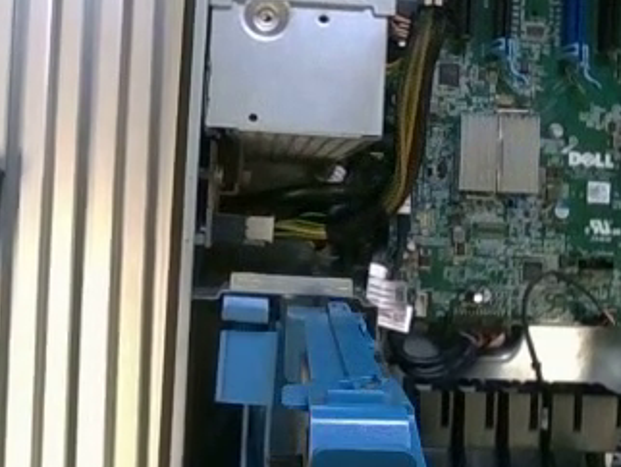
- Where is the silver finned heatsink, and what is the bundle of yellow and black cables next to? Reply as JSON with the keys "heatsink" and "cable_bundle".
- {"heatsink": "on the green circuit board", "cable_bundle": "next to the metal box, on its right side"}
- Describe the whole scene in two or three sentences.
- The photo looks into an open computer case, with a green circuit board on the right and a metal box with bundled cables near the top middle. Blue plastic parts sit in the lower middle, and a pale ridged surface runs down the left side.
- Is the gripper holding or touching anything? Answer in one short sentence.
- No gripper can be clearly seen, so nothing is visibly being held or touched.
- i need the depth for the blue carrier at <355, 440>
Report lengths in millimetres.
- around 114 mm
